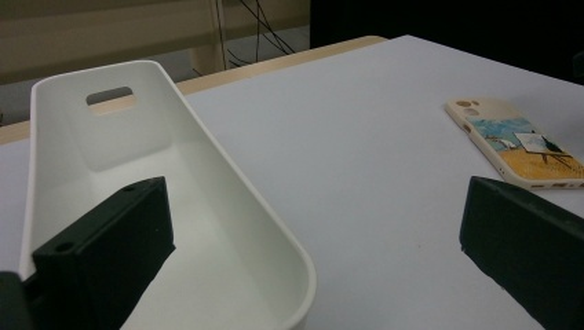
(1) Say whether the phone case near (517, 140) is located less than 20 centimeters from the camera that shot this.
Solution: no
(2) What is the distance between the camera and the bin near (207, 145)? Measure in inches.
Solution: 7.8 inches
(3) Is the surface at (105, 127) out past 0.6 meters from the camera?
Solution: no
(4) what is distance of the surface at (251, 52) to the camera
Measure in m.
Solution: 2.232 meters
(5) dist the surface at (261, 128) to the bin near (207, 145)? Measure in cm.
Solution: 17.1 centimeters
